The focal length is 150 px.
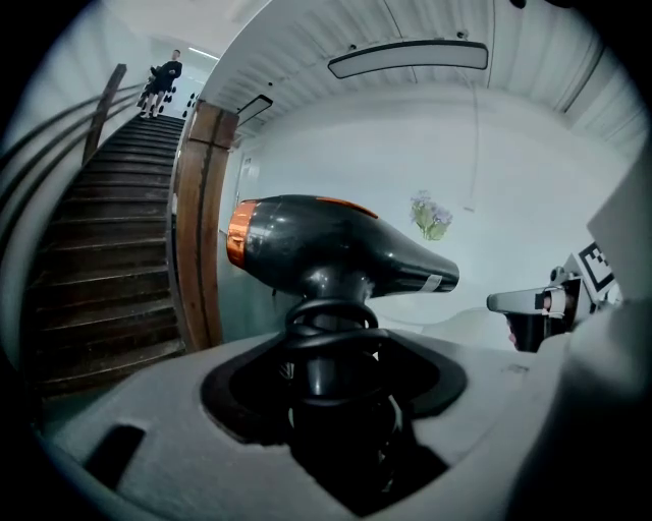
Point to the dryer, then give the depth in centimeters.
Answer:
[335,244], 10.3 centimeters

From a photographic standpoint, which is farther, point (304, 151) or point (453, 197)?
point (304, 151)

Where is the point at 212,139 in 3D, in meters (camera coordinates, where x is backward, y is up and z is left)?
(-0.389, 0.430, 0.416)

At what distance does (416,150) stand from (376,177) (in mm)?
442

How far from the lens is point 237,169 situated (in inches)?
112.17

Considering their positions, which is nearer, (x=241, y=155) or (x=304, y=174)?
(x=304, y=174)

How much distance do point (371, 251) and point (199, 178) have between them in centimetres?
63.9

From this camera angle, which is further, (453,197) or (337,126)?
(337,126)

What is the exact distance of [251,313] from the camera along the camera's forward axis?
1.315 m

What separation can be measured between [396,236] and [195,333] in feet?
2.805

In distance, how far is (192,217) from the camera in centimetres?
43.8

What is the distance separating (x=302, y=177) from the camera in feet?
5.990

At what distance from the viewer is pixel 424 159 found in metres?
1.054

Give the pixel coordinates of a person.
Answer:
(164, 76)

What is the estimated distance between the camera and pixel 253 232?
0.102m

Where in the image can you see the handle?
(322, 375)

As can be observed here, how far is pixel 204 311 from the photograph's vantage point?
555mm

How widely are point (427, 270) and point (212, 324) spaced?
2.777 feet

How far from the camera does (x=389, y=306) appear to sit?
42.2cm

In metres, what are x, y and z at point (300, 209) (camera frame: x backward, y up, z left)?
(-0.105, 0.036, 0.020)
